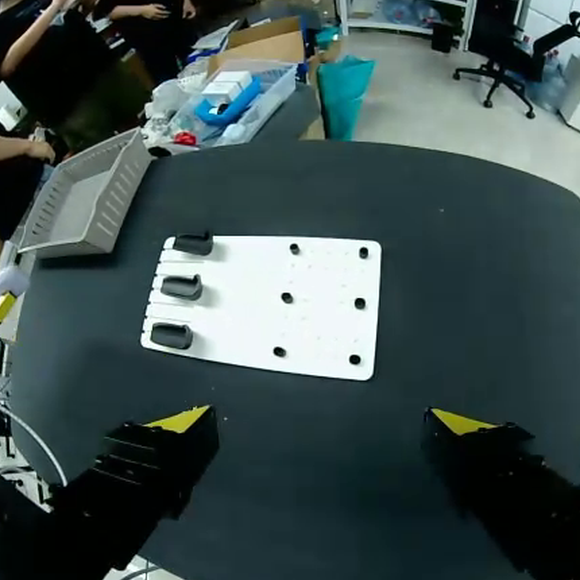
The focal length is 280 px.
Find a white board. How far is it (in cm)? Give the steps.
Pixel: (240, 320)
Opposite edges: (257, 367), (266, 237)
Size in pixels = √((266 − 257)² + (367 − 237)²) = 130 px
Actual size ≈ 15.6 cm
Depth = focal length × actual size / size in pixels = 280 × 15.6 / 130 = 33.6 cm
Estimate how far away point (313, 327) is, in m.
0.308
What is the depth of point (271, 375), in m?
0.307
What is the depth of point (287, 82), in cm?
56.3
